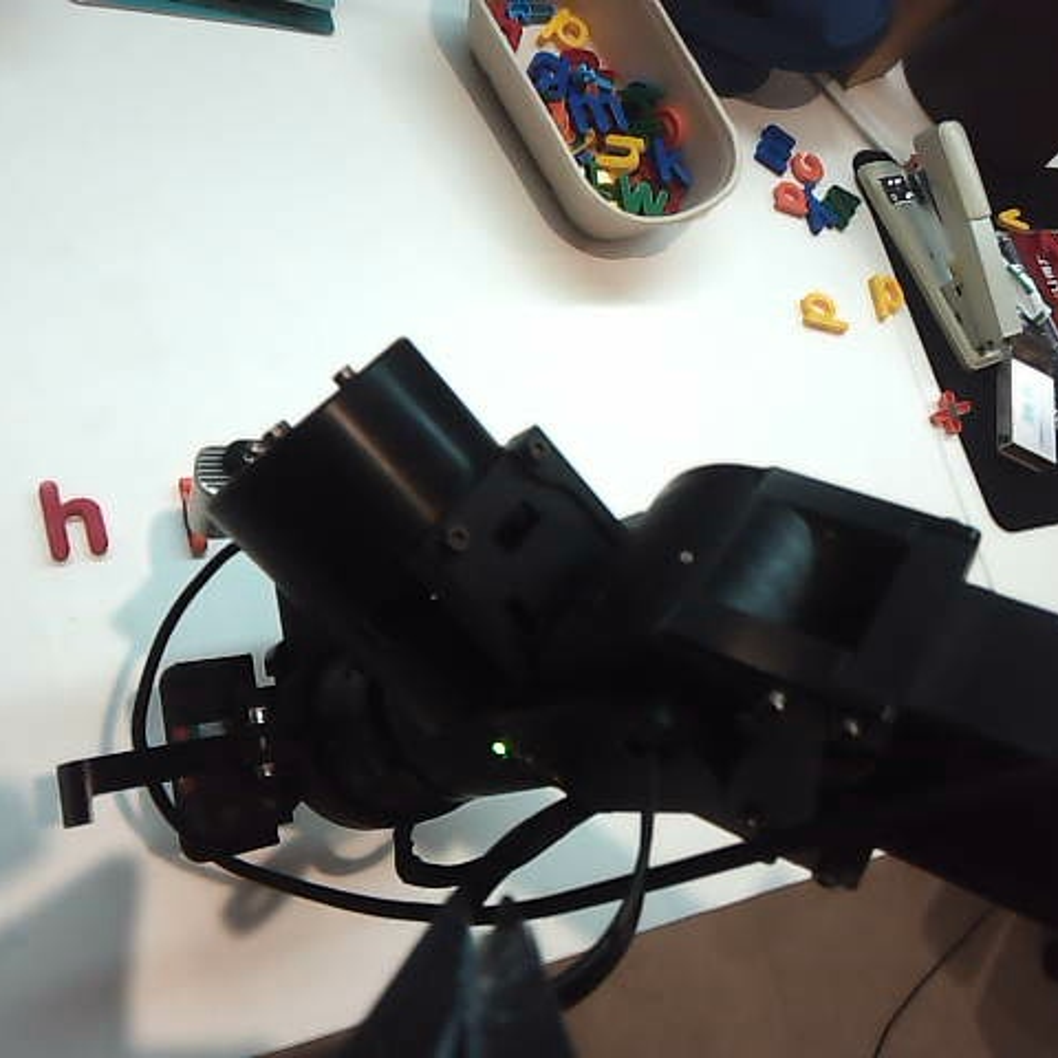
the stapler @ <933, 203> ↔ the red letter @ <80, 508> distance (cm): 55
true length of the stapler @ <933, 203> (cm): 15
